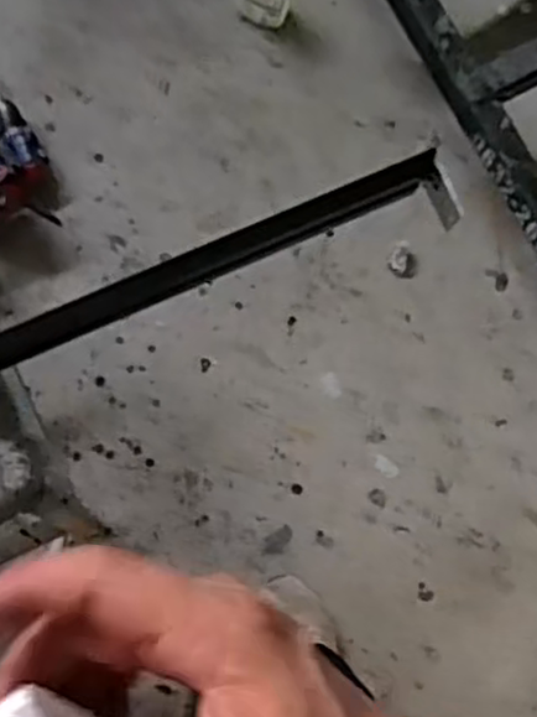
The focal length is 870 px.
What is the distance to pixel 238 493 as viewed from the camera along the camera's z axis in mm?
1448

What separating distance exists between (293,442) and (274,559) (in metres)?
0.205

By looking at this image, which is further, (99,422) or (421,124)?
(421,124)

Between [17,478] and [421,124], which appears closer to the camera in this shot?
[17,478]

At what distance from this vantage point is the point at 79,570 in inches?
9.74

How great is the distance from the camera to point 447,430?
1497 mm

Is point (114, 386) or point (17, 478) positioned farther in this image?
point (114, 386)

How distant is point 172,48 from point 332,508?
2.904ft

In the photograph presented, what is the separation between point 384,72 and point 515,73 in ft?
0.904

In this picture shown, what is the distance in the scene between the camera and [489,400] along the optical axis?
4.973ft

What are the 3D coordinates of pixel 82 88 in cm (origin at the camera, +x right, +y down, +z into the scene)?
(-31.8, -44.4, 159.1)

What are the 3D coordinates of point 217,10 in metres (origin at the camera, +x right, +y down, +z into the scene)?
(-0.093, -0.599, 1.691)

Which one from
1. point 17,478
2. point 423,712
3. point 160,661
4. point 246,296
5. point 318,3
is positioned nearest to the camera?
point 160,661

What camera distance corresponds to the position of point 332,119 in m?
1.661

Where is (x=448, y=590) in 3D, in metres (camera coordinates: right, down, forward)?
(0.304, 0.392, 1.432)

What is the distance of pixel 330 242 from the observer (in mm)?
1581

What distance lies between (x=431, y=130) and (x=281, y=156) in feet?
0.890

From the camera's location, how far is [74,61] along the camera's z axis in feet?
5.192

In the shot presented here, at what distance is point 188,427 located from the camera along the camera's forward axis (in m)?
1.468

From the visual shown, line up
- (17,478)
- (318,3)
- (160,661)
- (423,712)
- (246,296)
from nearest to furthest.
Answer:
(160,661), (17,478), (423,712), (246,296), (318,3)

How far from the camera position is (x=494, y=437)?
150.3 cm

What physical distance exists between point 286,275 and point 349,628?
1.981 ft

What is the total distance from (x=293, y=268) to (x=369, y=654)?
2.176 ft
